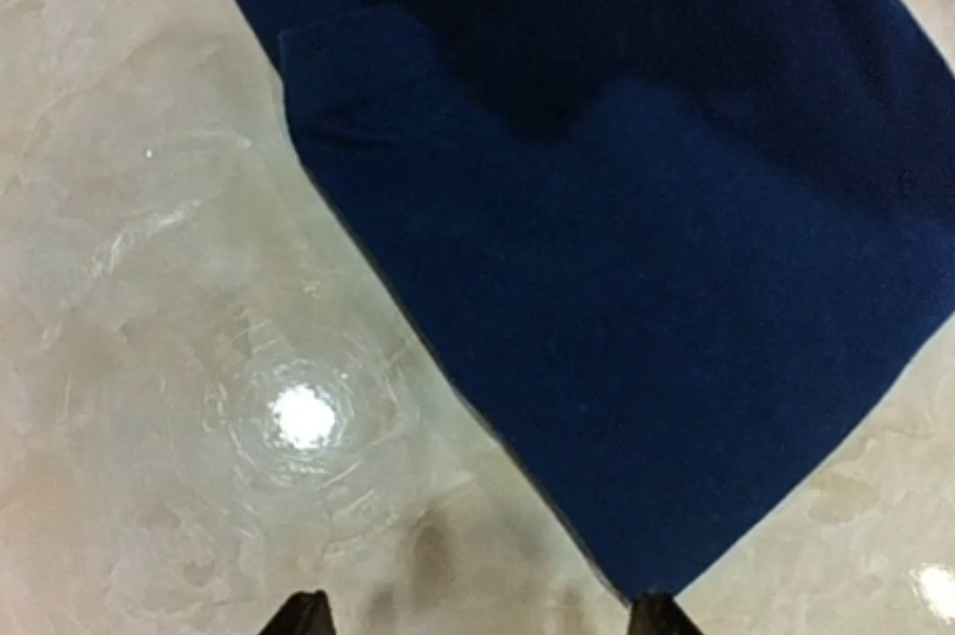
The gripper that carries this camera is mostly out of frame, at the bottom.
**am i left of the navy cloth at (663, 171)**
Yes.

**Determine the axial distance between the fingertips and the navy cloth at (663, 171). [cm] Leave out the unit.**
14.9

